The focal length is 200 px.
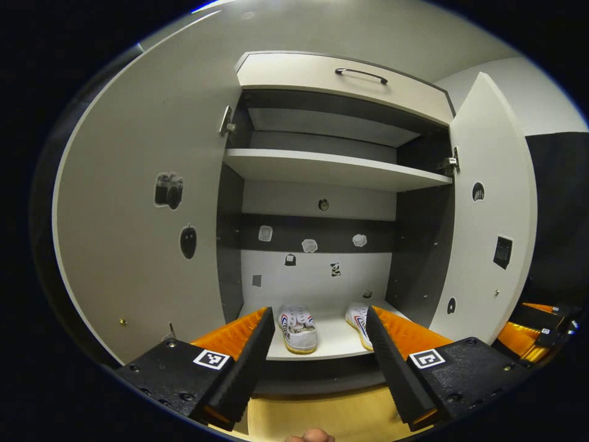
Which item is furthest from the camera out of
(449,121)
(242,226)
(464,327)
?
(242,226)

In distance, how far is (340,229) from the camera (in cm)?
57.7

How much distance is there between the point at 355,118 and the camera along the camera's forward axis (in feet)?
1.34

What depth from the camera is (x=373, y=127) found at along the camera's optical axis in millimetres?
448

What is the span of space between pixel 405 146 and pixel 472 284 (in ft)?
1.63

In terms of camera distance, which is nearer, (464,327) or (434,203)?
(464,327)

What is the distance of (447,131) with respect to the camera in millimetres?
315

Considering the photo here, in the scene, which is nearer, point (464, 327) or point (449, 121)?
point (464, 327)

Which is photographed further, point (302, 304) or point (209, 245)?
point (302, 304)

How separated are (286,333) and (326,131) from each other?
608mm

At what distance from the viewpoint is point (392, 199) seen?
575 millimetres

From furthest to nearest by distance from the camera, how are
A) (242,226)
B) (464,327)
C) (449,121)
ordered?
(242,226)
(449,121)
(464,327)

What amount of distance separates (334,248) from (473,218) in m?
0.40

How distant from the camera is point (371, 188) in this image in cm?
55.0

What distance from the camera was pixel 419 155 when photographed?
44.4 centimetres

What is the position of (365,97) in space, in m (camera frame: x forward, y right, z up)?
(0.294, 0.128, 0.278)

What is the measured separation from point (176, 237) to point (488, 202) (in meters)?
0.47

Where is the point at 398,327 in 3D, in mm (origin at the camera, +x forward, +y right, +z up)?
(98, 66, -81)

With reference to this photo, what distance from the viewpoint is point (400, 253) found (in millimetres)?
533

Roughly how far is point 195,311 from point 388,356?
20.8 centimetres

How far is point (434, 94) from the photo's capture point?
0.966 feet

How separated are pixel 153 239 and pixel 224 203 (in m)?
0.27

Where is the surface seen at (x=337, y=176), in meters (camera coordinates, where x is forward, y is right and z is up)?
(0.435, 0.097, 0.118)
